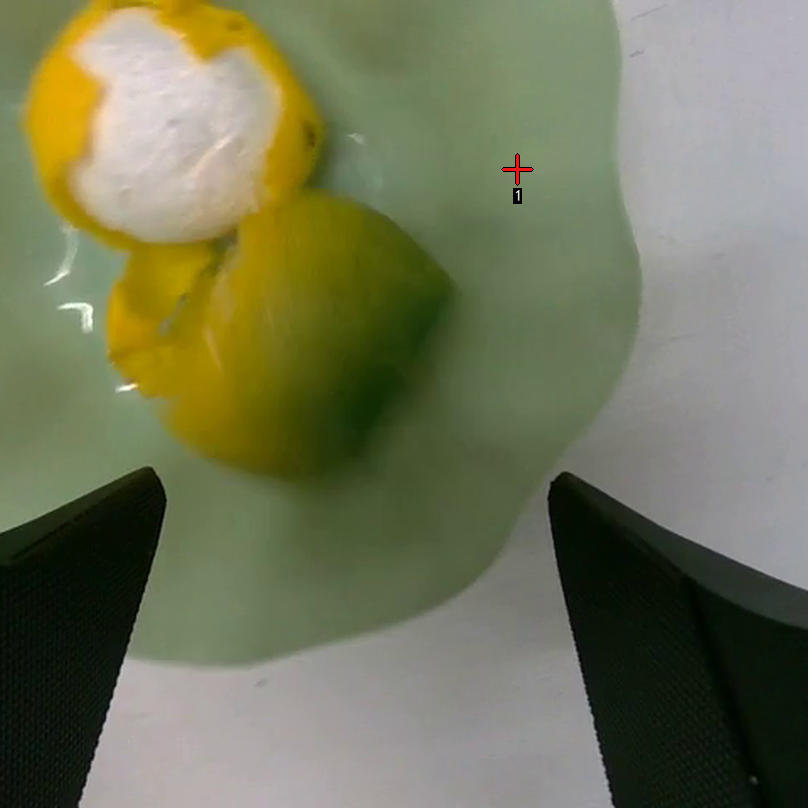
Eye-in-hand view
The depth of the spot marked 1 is 154 millimetres.
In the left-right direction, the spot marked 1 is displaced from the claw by 37 millimetres to the right.
